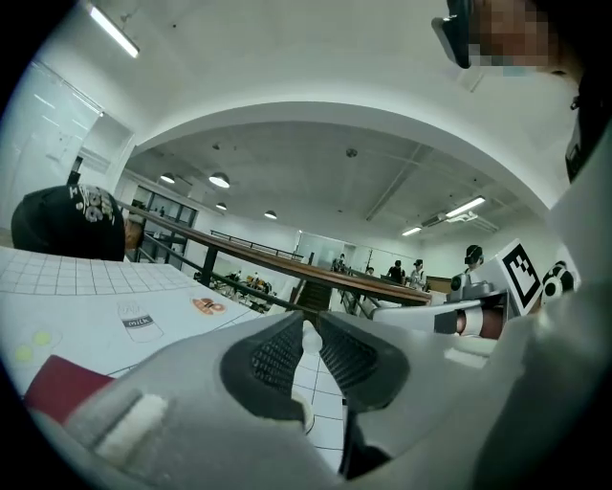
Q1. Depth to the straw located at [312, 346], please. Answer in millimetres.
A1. 88

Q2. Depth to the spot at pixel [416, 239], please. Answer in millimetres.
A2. 4629

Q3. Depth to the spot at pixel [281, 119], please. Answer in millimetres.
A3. 1051

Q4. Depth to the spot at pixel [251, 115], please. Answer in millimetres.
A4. 1036

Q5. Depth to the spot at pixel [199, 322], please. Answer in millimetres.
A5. 342

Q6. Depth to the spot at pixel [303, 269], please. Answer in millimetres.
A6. 717

